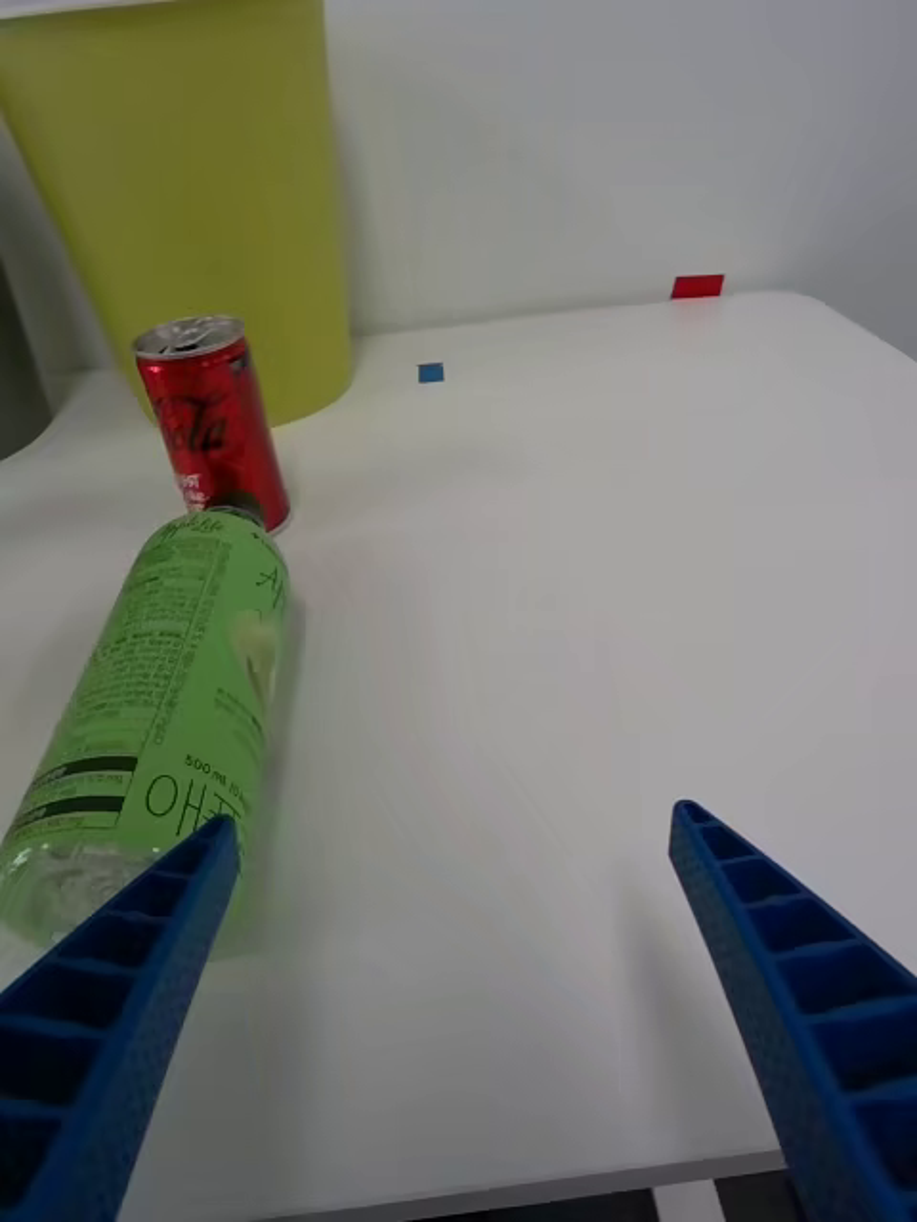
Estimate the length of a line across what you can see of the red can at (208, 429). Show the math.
Real span ≈ 4.8 cm
Endpoints: (165, 440), (263, 415)
Apparent span = √((263 − 165)² + (440 − 415)²) = 101 px
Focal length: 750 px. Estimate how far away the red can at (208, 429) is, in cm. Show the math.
Depth = focal length × real span ÷ apparent span = 750 × 4.8 ÷ 101 = 35.6 cm
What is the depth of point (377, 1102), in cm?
18.7
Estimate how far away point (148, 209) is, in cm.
41.0
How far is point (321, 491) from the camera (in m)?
0.433
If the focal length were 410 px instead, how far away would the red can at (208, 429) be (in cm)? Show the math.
Depth = focal length × real span ÷ apparent span = 410 × 4.8 ÷ 101 = 19.5 cm
